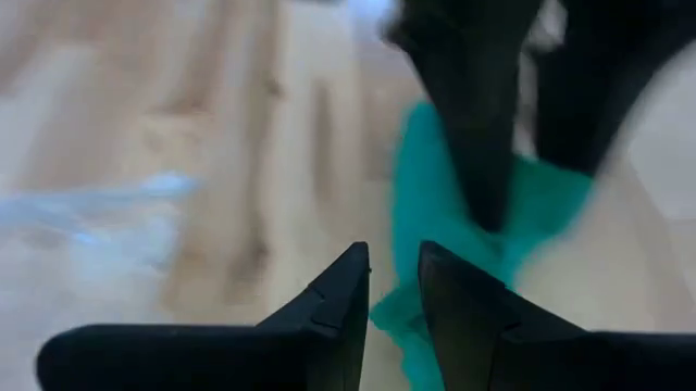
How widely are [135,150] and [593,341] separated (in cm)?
22.8

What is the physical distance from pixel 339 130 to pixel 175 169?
0.094 m

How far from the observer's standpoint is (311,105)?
0.719 feet

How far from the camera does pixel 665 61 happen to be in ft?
0.344

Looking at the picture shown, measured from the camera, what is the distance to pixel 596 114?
112mm

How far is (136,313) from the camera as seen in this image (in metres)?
0.150

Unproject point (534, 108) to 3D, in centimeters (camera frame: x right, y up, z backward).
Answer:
(6.6, 3.3, -12.5)

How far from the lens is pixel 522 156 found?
0.120m

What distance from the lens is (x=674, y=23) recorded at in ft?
0.334

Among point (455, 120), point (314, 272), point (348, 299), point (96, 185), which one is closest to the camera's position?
point (348, 299)

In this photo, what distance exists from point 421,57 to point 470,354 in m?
0.078

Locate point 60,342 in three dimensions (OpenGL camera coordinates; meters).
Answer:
(-0.030, -0.015, -0.036)

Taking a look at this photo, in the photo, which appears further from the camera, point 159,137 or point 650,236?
point 159,137

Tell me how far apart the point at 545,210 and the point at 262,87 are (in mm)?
184

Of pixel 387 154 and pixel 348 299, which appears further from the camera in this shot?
pixel 387 154

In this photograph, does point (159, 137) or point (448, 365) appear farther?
point (159, 137)

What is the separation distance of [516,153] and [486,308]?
0.220ft

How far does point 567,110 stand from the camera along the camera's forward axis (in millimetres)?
116

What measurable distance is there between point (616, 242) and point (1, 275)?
0.286 metres

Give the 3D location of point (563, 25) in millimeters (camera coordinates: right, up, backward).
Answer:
(71, 58, -116)

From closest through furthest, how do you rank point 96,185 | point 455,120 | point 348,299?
point 348,299 < point 455,120 < point 96,185

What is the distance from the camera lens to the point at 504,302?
6.7cm

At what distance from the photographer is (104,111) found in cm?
22.1
